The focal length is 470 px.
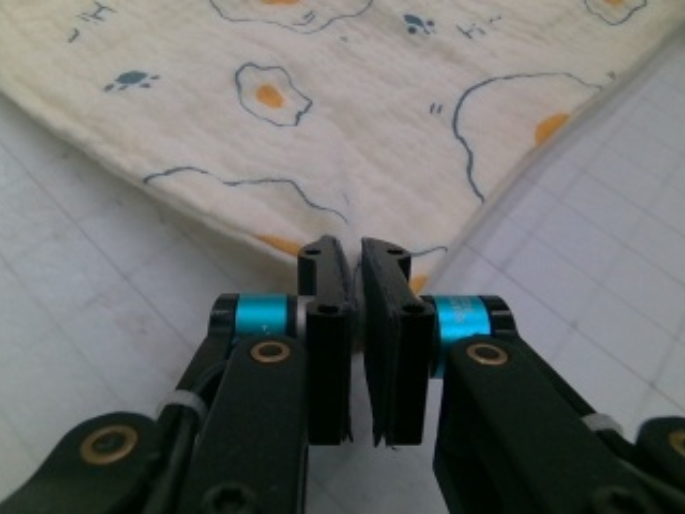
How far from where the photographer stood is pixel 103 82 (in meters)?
0.15

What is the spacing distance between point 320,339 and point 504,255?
88 millimetres

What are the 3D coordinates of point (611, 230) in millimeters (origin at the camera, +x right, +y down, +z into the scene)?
(88, -9, 159)

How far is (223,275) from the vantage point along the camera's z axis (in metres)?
0.11

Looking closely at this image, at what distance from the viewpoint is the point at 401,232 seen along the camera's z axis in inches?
5.16

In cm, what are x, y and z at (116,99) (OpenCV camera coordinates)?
(-7.2, -5.0, 14.2)

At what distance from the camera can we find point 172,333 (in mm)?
115

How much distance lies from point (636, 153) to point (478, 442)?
0.535 ft

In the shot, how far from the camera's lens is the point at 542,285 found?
5.63 inches

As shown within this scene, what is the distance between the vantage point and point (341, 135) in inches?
6.15

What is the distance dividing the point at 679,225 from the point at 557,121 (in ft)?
0.18

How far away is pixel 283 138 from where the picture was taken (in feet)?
0.48

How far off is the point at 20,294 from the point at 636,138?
21.6 cm

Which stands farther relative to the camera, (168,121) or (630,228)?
(630,228)

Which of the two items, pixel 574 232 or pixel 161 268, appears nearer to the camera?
pixel 161 268

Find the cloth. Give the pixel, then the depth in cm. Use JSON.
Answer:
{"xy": [279, 97], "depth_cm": 16.2}

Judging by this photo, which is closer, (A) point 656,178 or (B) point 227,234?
(B) point 227,234

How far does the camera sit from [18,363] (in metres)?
0.10
